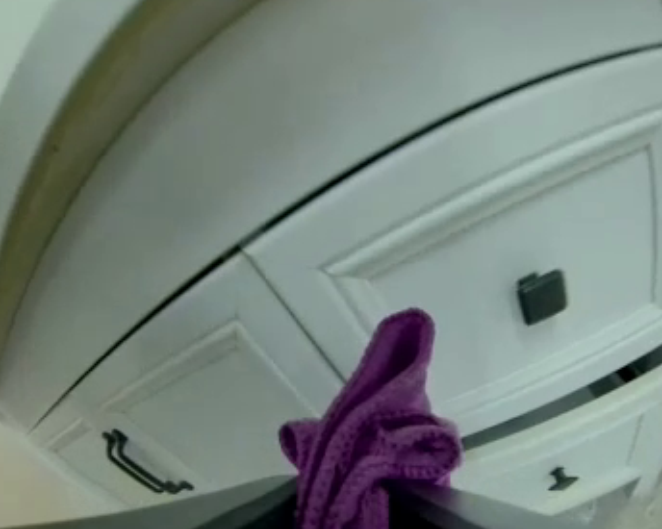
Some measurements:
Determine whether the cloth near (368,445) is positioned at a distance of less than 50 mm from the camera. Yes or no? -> No
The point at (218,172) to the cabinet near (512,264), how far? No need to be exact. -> 172 mm
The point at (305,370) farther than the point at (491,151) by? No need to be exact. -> 60 mm
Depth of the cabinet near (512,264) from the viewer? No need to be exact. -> 153 mm
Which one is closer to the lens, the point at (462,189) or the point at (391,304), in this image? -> The point at (462,189)
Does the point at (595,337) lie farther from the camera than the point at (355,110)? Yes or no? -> Yes
